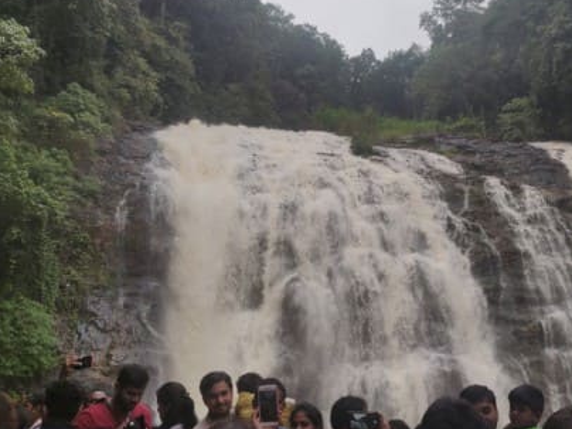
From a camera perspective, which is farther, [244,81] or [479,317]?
[244,81]

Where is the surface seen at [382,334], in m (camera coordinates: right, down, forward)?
(1.88, 2.31, 12.89)

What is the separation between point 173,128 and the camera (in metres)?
19.7

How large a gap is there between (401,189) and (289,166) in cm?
286

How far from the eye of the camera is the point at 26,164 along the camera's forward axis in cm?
1164

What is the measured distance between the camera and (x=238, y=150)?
18.2 metres

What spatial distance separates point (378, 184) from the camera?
16.1 meters

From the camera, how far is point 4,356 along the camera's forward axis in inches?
405

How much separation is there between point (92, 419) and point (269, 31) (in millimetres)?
30827

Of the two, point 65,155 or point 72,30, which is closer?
point 65,155

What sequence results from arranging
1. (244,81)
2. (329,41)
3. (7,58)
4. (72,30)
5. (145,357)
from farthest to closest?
(329,41), (244,81), (72,30), (145,357), (7,58)

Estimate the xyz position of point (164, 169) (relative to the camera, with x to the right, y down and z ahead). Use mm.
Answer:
(-2791, -1075, 15908)

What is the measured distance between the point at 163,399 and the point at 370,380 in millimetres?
8552

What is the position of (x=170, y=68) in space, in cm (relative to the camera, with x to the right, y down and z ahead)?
(-421, -539, 2483)

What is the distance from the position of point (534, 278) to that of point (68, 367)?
11835 millimetres

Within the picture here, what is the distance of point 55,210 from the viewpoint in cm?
1130

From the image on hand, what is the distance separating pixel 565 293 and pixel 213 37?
21.0 metres

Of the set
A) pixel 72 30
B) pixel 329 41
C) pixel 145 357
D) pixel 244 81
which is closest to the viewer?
pixel 145 357

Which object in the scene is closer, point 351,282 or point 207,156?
point 351,282

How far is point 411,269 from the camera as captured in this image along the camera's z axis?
13.8 m

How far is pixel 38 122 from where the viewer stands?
1382 centimetres

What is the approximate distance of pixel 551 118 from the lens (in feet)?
81.1

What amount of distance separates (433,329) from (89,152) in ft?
27.8
